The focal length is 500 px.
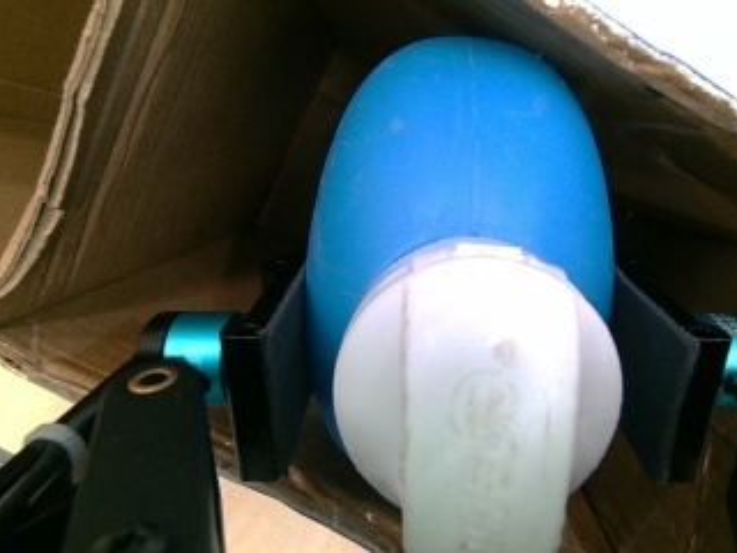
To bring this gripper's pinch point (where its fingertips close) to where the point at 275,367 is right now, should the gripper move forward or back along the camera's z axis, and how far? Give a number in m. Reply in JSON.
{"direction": "back", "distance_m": 0.033}

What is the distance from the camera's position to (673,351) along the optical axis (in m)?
0.07

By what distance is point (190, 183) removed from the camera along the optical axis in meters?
0.14

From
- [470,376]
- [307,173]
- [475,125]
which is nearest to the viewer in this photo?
[470,376]

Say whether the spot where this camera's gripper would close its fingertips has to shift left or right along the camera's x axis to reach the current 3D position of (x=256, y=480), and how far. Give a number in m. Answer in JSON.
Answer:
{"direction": "left", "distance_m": 0.036}

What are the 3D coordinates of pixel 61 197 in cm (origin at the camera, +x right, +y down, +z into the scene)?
(-5.1, -1.3, 8.6)

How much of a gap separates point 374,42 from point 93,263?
135mm

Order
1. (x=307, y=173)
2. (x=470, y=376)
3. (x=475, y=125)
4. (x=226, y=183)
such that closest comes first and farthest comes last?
(x=470, y=376) < (x=475, y=125) < (x=226, y=183) < (x=307, y=173)

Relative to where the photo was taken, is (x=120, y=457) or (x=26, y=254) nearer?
(x=120, y=457)

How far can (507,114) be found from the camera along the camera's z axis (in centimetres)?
7.8

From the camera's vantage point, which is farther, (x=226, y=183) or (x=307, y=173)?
(x=307, y=173)

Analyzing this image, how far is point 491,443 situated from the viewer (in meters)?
0.06

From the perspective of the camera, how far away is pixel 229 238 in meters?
0.20

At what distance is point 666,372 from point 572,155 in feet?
0.12

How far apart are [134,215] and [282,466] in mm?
72

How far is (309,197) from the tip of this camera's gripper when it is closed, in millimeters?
145

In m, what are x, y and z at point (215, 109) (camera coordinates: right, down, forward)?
(-0.040, -0.044, 0.136)

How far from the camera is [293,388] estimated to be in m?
0.09

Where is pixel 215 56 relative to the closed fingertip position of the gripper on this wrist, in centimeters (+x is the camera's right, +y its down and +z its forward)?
(-5.4, -5.9, 0.8)

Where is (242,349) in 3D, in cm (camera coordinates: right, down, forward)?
(-1.8, 1.1, 7.6)

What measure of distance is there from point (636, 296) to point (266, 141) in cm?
15.0

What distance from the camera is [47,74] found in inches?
8.22

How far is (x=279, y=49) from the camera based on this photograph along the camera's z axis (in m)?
0.16

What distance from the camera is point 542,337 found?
0.182 feet

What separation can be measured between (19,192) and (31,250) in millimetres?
79

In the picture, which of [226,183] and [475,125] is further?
[226,183]
